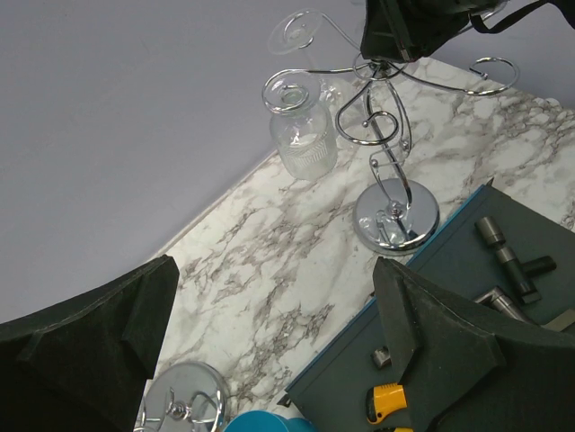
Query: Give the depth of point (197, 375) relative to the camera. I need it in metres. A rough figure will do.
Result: 0.56 meters
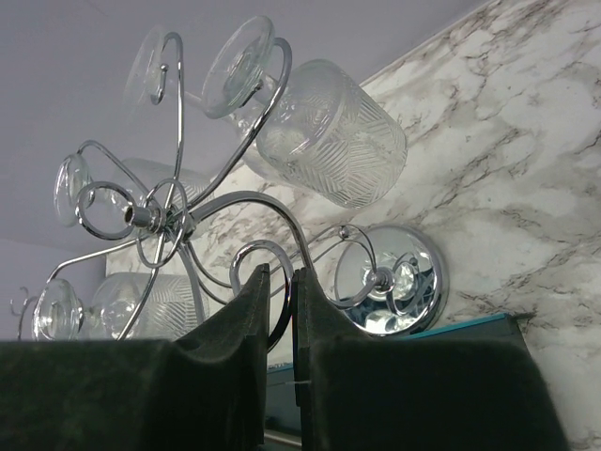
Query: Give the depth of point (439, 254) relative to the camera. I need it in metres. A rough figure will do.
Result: 0.44 meters
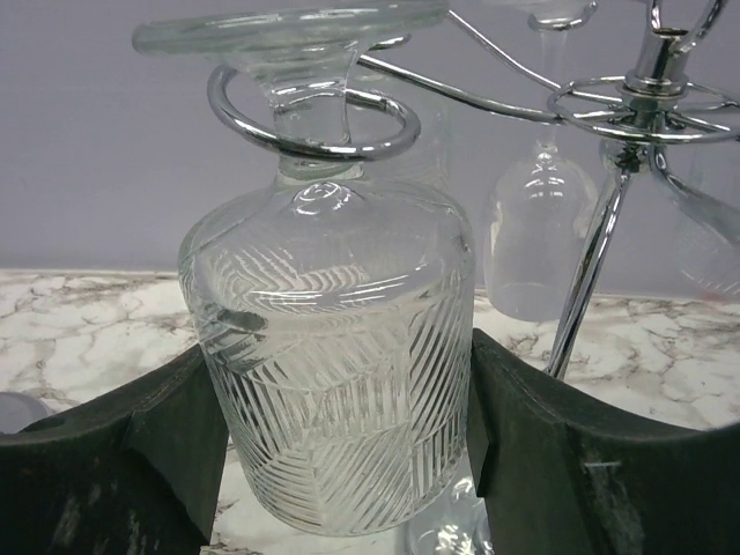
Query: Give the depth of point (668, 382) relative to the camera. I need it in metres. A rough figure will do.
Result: 0.45 meters
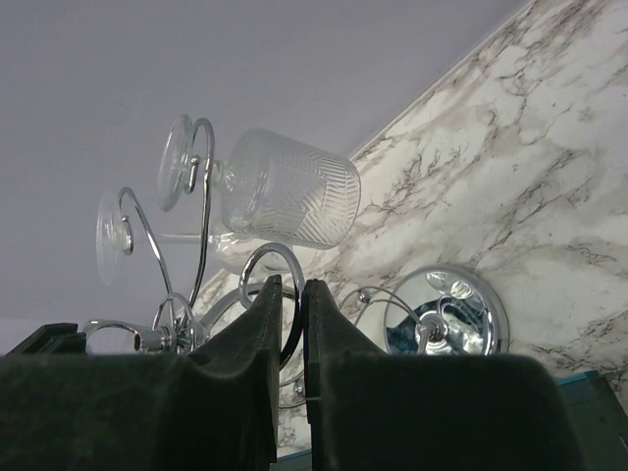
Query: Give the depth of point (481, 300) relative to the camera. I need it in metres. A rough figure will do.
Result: 0.41 meters
